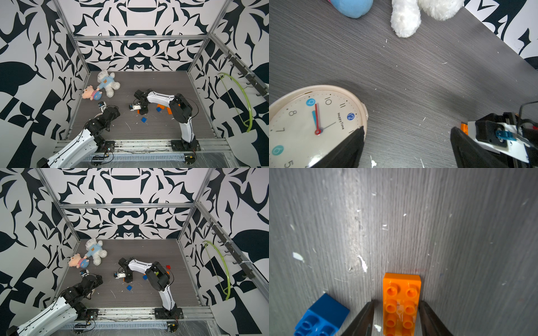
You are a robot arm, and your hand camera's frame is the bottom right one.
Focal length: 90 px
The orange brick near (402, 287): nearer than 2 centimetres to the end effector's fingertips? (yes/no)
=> No
